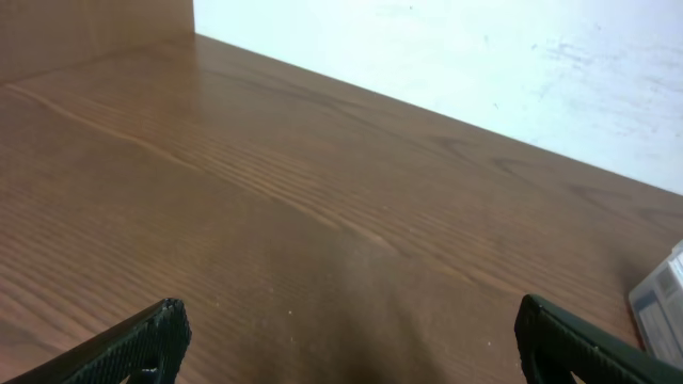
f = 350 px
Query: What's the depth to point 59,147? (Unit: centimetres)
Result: around 36.6 cm
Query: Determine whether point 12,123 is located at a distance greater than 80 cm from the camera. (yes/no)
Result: no
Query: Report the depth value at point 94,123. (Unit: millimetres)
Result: around 410 mm
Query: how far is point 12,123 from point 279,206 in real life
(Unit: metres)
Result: around 0.319 m
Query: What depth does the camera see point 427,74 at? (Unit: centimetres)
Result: around 57.6 cm
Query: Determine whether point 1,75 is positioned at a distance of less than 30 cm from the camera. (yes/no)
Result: no
